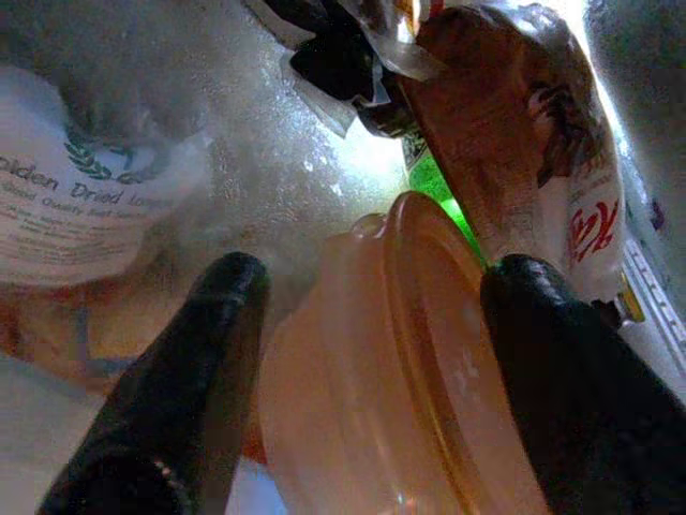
distance from camera to the surface at (489, 300) (centimeters) = 10.1
the surface at (409, 347) observed depth (centimeters) = 9.5
larger camera distance the surface at (209, 388) or the surface at (257, 336) = surface at (257, 336)
which farther the surface at (167, 349) or the surface at (423, 317) = surface at (423, 317)
